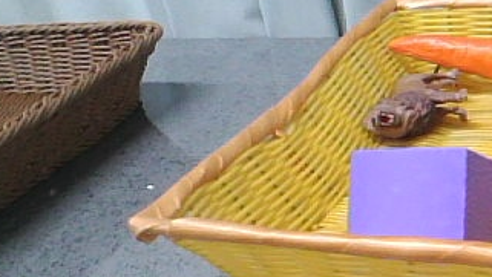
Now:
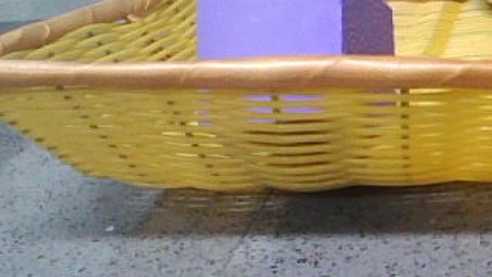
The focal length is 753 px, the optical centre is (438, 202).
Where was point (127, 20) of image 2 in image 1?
[275, 136]
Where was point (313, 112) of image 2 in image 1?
[439, 274]
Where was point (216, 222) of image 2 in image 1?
out of view
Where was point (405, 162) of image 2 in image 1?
out of view
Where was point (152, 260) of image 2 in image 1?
out of view
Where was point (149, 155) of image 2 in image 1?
out of view
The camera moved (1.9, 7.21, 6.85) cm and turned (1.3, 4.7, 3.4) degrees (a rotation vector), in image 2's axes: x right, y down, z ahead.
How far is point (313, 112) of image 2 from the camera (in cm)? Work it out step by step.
In image 1: (439, 274)
Lens distortion: small
Without the rotation = (439, 274) rotated by (-1.3, -4.7, -3.4) degrees = (382, 293)
Shift in y = 293 - 112 = 181 px
Pixels from centre = 293 - 202 = 91 px
Depth = (focal length * move down - pixels from centre * move ahead) / shift = (753 * 7.21 - 91 * 6.85) / 181 = (5429.13 - 623.35) / 181 = 4805.78 / 181 = 26.6 cm
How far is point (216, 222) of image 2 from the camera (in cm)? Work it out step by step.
In image 1: out of view, so can't triangulate
Estimated depth ~ 31.5 cm
